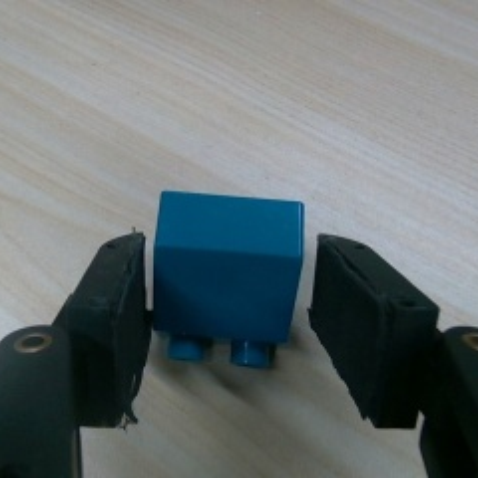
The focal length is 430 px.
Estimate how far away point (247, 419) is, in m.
0.109
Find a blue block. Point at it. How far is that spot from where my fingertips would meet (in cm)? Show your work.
Where the fingertips would meet: at (226, 264), depth ≈ 11.2 cm
Blue block: at (230, 239), depth ≈ 8.6 cm
Forward = object depth - fingertip depth = 8.6 - 11.2 = -2.6 cm
Right of the fingertips ≈ -0.1 cm
Down from the fingertips ≈ -0.6 cm
Distance = √(forward² + right² + down²) = √((-2.6)² + (-0.1)² + (-0.6)²) = 2.7 cm
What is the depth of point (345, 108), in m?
0.141
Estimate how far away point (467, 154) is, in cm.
13.5
